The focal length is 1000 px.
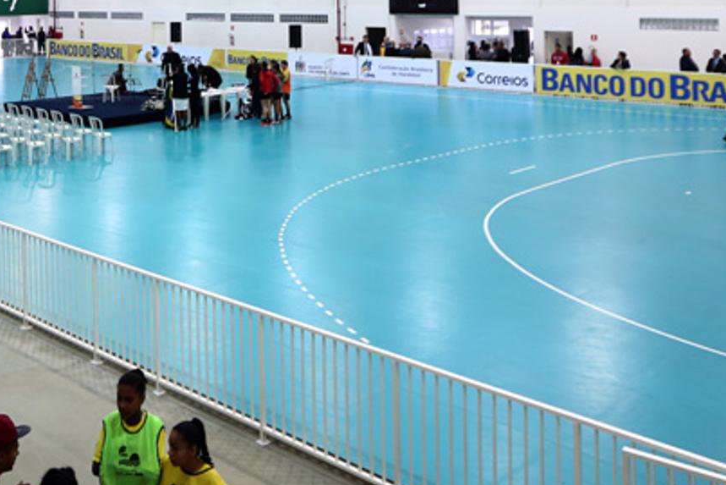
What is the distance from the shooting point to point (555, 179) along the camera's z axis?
1857cm

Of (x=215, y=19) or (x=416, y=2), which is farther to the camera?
(x=215, y=19)

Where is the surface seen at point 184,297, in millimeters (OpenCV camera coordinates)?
(-1498, 451, 8435)

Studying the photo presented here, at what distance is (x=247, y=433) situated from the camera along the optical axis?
7874mm

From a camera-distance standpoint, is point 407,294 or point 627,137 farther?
point 627,137

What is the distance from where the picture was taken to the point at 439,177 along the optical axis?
1890 centimetres

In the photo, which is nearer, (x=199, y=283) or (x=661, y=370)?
(x=661, y=370)

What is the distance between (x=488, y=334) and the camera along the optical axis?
34.5 ft

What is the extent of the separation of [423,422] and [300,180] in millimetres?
12702

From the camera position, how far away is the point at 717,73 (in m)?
28.7

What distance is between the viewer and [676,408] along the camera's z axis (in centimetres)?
877

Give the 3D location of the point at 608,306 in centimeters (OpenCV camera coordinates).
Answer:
(271, 69, 1139)

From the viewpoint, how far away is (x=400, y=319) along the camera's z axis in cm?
1099

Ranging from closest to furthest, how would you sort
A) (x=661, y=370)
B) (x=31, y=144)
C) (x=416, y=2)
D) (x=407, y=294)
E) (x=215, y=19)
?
(x=661, y=370) < (x=407, y=294) < (x=31, y=144) < (x=416, y=2) < (x=215, y=19)

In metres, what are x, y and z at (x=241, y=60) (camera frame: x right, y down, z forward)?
(-5.43, -8.09, 43.84)

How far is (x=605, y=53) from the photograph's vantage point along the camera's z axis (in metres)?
34.3

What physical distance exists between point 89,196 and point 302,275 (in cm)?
653

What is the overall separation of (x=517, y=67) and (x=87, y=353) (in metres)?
25.4

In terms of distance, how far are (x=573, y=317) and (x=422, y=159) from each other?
10.1 meters

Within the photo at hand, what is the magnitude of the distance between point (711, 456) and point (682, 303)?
13.0 feet

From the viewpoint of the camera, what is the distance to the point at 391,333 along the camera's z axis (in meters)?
10.6

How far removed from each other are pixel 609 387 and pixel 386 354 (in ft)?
10.5

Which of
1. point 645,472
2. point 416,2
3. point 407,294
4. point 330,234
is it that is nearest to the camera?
point 645,472
